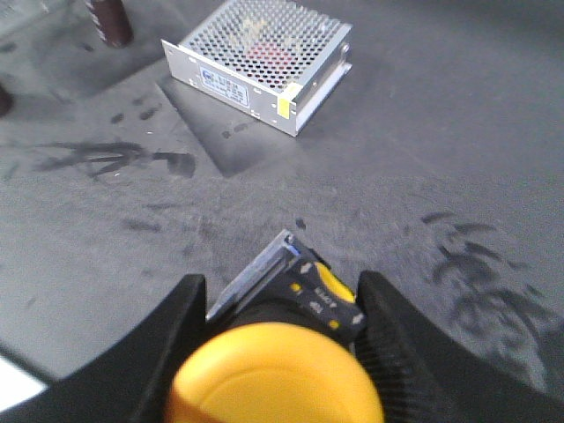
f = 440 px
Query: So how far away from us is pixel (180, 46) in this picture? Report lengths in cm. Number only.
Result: 35.3
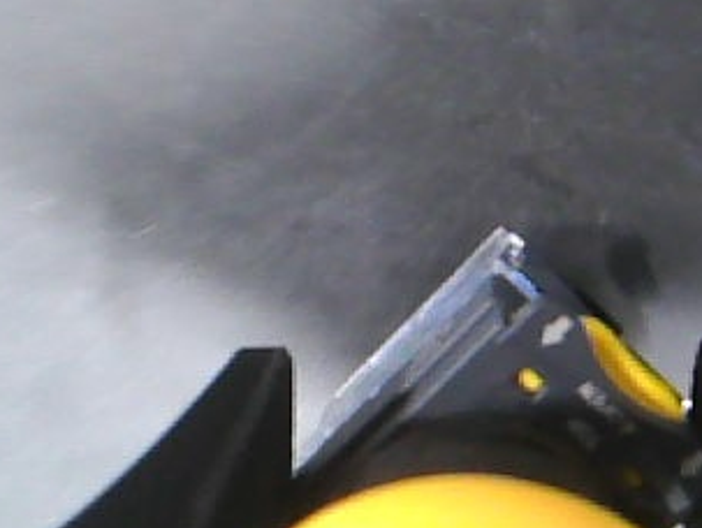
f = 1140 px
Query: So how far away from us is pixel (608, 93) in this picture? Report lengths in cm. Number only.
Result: 14.9
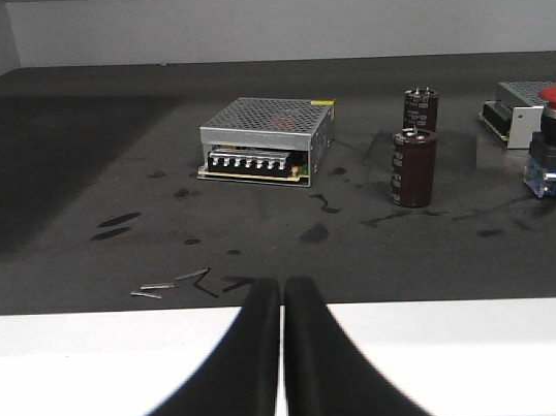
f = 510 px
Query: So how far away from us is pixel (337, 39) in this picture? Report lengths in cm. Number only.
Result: 91.0
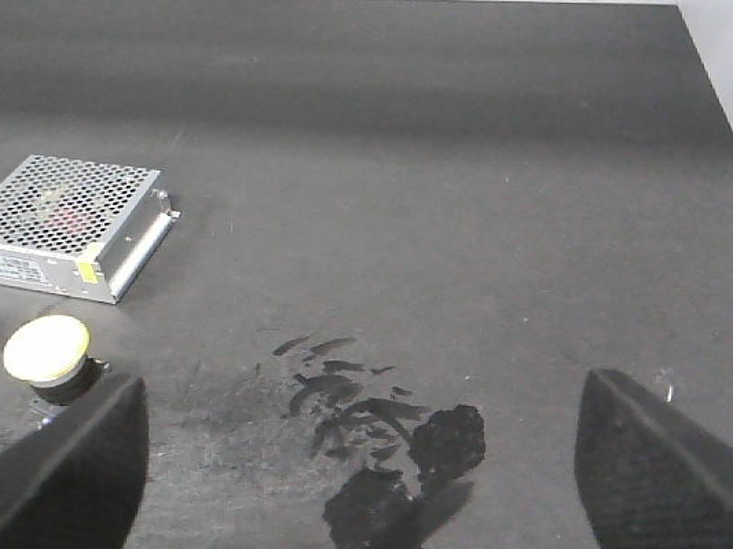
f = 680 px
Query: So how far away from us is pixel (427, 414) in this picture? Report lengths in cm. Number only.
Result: 38.6
